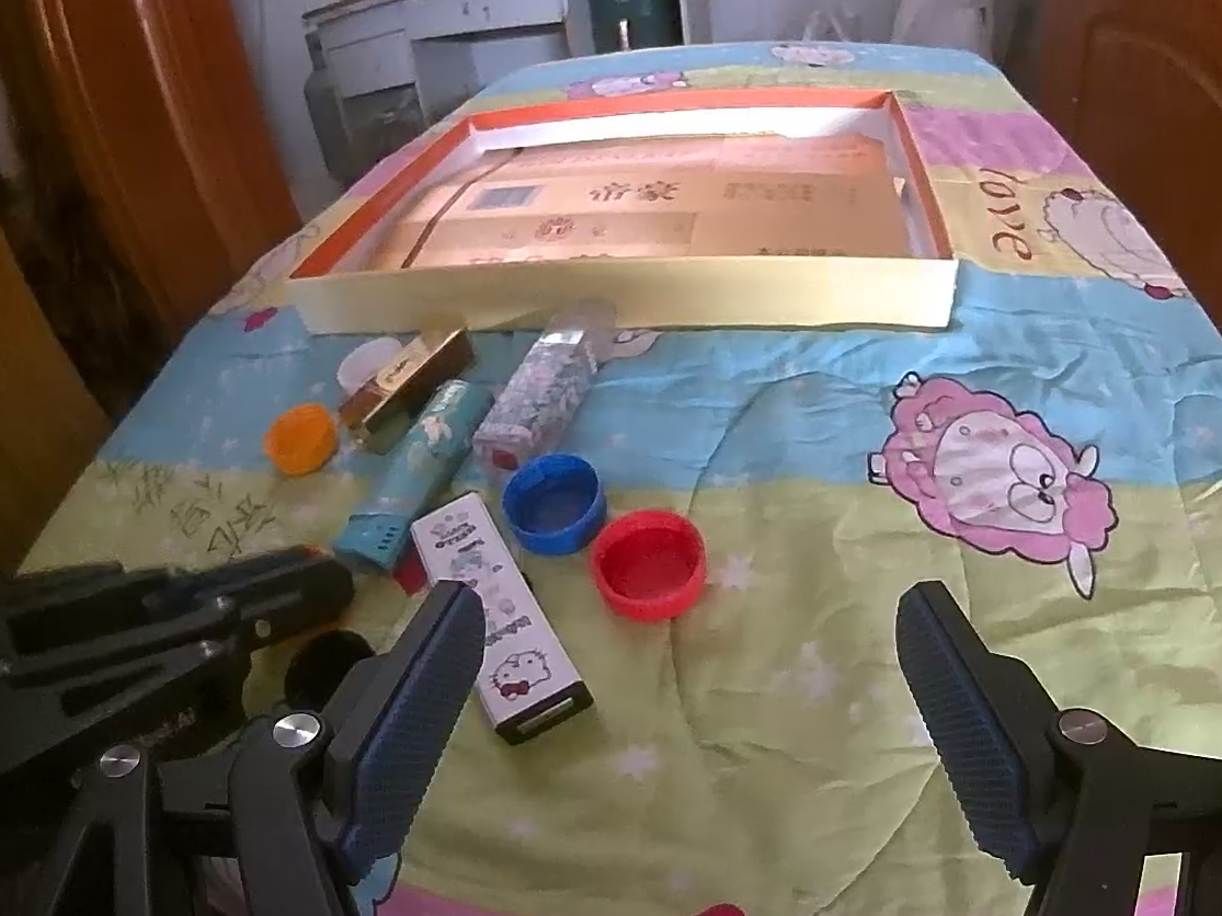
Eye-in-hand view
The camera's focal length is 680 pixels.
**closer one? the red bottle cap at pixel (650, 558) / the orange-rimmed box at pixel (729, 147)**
The red bottle cap

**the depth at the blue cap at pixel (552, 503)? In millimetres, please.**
201 mm

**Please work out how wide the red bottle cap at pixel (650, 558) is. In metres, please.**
0.031 m

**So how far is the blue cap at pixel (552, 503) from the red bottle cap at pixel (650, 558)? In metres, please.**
0.037 m

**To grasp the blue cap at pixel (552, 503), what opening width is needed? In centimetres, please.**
3.0 cm

